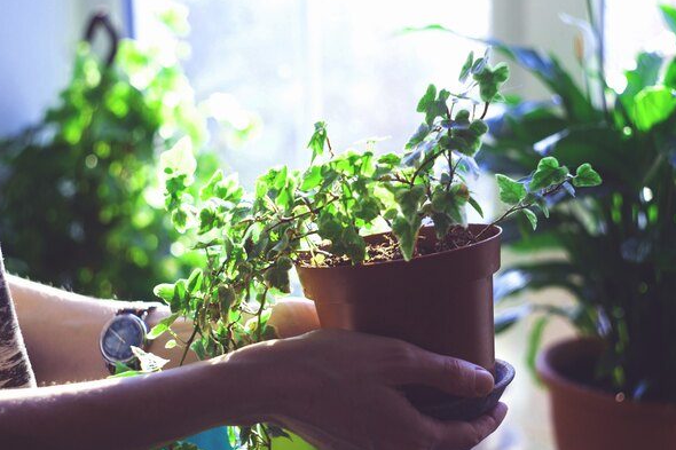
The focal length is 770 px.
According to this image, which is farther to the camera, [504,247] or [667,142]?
[504,247]

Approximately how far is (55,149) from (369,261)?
1.12m

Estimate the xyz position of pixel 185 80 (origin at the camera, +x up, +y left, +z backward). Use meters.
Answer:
(0.31, 0.32, -1.65)

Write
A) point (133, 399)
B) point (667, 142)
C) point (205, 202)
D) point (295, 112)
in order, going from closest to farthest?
point (133, 399)
point (205, 202)
point (667, 142)
point (295, 112)

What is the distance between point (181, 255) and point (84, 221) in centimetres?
22

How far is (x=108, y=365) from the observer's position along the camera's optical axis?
81cm

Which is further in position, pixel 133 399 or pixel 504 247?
pixel 504 247

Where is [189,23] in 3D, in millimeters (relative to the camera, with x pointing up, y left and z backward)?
(504, 371, -1945)

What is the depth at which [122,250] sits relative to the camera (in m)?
1.61

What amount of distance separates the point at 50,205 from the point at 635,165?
1096 millimetres

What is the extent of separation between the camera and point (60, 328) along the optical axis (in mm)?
850

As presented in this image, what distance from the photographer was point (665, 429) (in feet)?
3.54

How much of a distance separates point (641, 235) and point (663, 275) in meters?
0.07

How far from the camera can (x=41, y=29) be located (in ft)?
5.72

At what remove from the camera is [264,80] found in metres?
1.88

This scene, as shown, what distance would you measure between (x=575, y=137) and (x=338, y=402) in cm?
64

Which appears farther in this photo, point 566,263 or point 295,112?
point 295,112

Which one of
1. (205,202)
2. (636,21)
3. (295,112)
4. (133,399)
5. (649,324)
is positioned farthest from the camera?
(295,112)

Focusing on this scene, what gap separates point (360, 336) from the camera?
23.6 inches

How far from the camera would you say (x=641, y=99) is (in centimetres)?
105

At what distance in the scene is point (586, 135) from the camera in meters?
1.06

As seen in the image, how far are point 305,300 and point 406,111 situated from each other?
1042mm

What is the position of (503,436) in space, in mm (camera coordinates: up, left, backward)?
(-455, -355, -1657)
